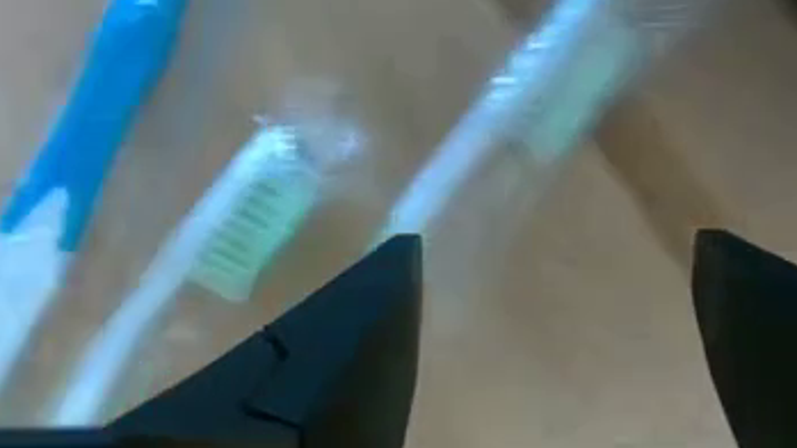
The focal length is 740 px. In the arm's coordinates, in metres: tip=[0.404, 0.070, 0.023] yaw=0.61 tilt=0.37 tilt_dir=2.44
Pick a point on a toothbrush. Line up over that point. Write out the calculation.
Toothbrush: at (10, 289)
Going straight down, the gripper lands at: (572, 242)
Error right in the image ≈ -0.107 m
Error up in the image ≈ -0.010 m
Image right, in the arm's axes = (cos(yaw), sin(yaw)) = (cos(0.61), sin(0.61)) = (0.820, 0.573)
Image up, in the arm's axes = (-sin(yaw), cos(yaw)) = (-0.573, 0.820)
Move = error right × image right + error up × image up = -0.107 × (0.820, 0.573) + (-0.010) × (-0.573, 0.820) = (-0.082, -0.070) m
New position = tip + move = (0.404, 0.070) + (-0.082, -0.070) = (0.322, 0.000) m
Distance to move = √((-0.082)² + (-0.070)²) = 0.108 m
Lined up before moving (within 0.02 m)? 0.108 ≥ 0.02, so no
